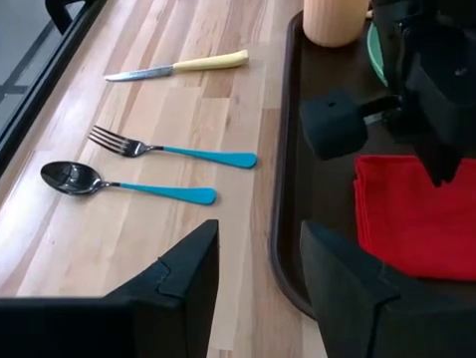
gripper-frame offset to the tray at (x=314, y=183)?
It's 71 mm to the right, 61 mm down and 219 mm forward.
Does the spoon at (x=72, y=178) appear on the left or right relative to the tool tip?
Should be left.
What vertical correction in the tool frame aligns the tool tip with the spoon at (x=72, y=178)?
It's 63 mm down in the gripper's frame.
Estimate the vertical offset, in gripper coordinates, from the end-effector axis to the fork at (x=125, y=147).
Go 39 mm down.
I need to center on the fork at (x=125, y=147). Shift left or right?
Confirmed: left.
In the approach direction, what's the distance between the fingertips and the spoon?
Looks like 242 mm.
